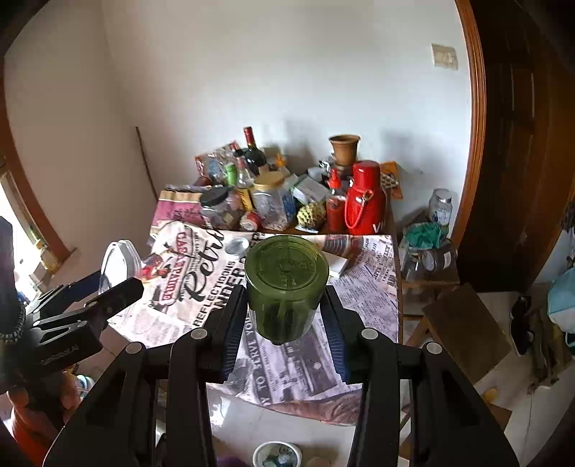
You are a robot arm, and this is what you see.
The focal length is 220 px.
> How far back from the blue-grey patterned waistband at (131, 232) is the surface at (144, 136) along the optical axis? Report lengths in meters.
I can't tell, because I don't see any blue-grey patterned waistband.
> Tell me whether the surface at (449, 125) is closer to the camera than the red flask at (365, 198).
No.
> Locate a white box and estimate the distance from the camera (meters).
(338, 264), 0.477 m
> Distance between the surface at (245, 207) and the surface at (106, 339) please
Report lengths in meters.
0.953 m.
